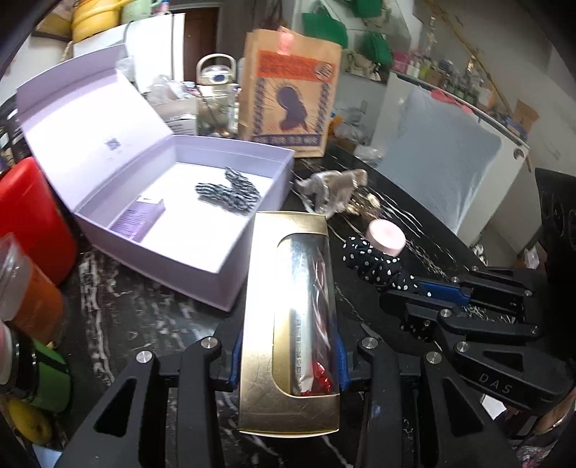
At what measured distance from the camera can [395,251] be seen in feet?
0.770

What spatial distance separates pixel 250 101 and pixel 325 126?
5.78 inches

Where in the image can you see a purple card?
(139, 217)

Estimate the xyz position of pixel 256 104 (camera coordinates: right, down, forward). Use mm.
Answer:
(-47, -217, 293)

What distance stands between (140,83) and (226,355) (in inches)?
41.79

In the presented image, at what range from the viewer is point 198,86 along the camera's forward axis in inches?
16.22

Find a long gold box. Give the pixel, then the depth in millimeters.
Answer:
(288, 316), 81 millimeters

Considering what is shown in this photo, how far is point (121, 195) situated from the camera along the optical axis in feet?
0.806

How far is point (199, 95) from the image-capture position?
36.4cm

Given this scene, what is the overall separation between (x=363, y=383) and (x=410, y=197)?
38.5 centimetres

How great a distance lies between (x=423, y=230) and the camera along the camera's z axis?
297 millimetres

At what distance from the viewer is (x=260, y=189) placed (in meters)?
0.311

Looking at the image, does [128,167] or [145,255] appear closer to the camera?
[145,255]

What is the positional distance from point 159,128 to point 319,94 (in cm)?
27.7

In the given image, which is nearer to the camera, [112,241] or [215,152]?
[112,241]

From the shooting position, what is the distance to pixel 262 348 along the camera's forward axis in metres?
0.073

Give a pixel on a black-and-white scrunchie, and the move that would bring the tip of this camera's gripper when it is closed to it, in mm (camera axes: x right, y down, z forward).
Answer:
(230, 192), offset (-68, -97, 130)

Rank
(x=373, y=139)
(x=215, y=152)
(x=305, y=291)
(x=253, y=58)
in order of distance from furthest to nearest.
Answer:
(x=373, y=139), (x=215, y=152), (x=253, y=58), (x=305, y=291)

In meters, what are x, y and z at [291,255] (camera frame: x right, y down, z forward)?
(0.002, 0.005, 0.096)

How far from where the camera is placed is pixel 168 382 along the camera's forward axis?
6.3cm

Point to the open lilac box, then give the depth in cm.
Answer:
(187,252), 22.4 cm
